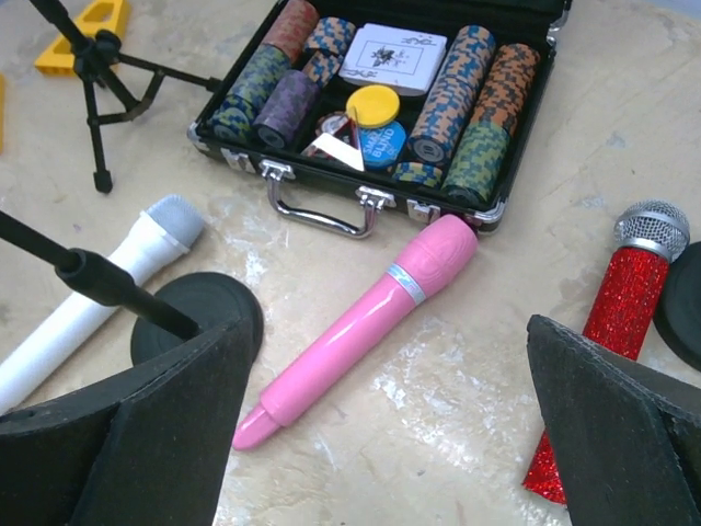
Is pixel (184, 276) or pixel (145, 313) the nearer one?
pixel (145, 313)
How far is pixel (642, 220) located from pixel (274, 476)? Give it in cm. Roughly is fine.
around 32 cm
the camera and pixel (482, 232) more than 70 cm apart?
no
